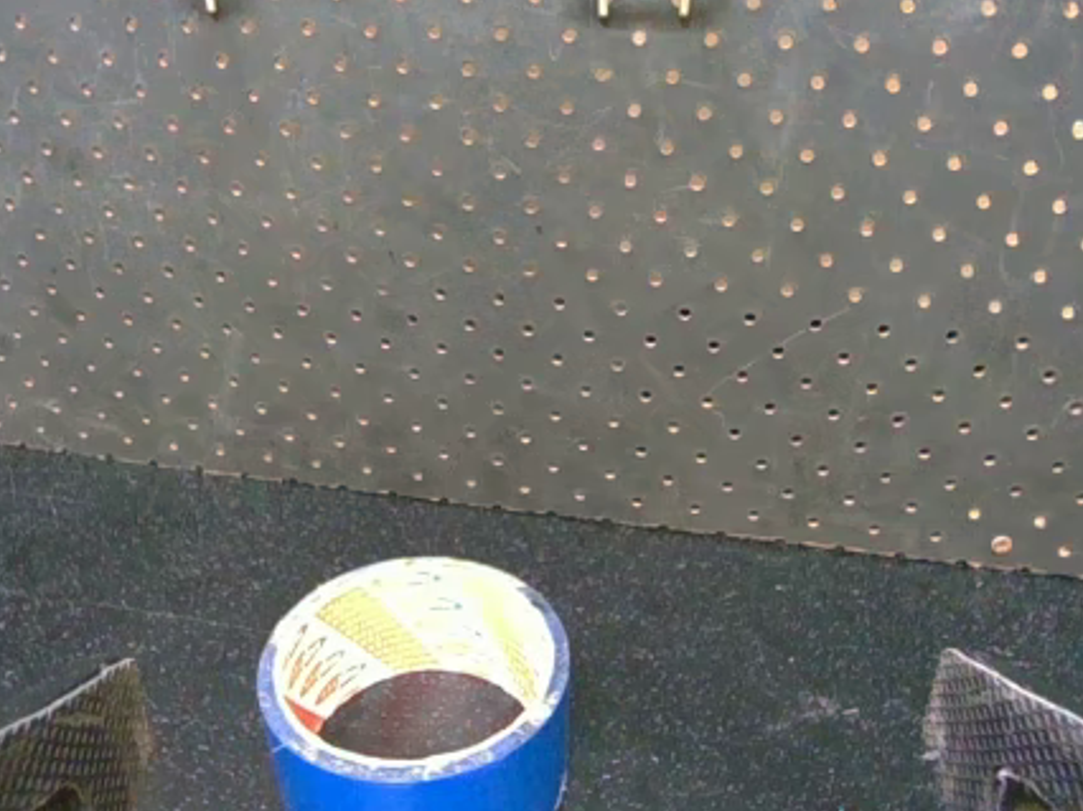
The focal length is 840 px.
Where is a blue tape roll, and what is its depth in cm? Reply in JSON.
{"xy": [456, 807], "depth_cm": 22.4}
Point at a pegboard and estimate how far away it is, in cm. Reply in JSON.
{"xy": [852, 265], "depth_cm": 31.8}
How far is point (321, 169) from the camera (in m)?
0.345
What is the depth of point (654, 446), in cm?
36.8
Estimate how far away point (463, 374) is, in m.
0.373
